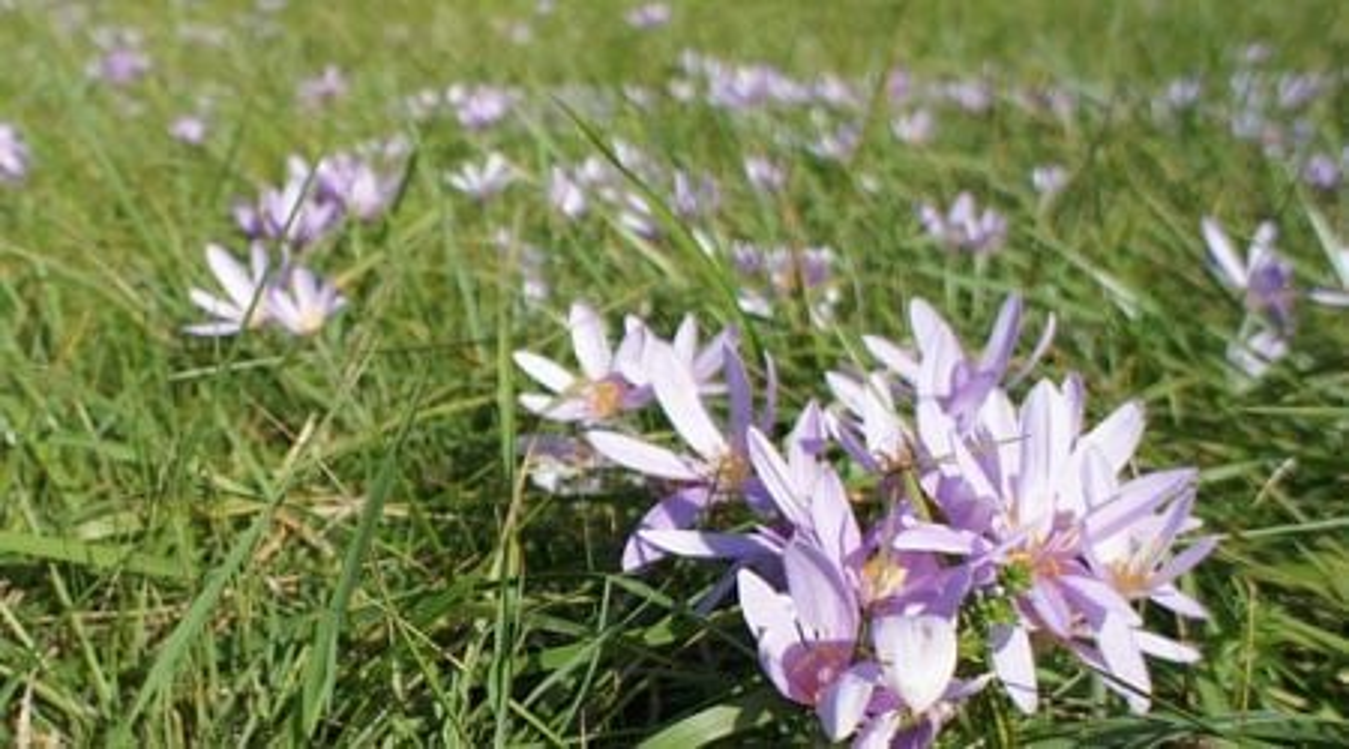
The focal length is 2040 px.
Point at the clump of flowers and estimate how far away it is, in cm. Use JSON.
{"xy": [262, 295], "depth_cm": 98.3}
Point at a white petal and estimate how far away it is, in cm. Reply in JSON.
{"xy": [915, 657], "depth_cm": 64.0}
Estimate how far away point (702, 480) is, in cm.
76.4
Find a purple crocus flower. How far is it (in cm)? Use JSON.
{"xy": [699, 435], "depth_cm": 77.6}
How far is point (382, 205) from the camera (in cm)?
115.6
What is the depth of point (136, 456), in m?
0.885
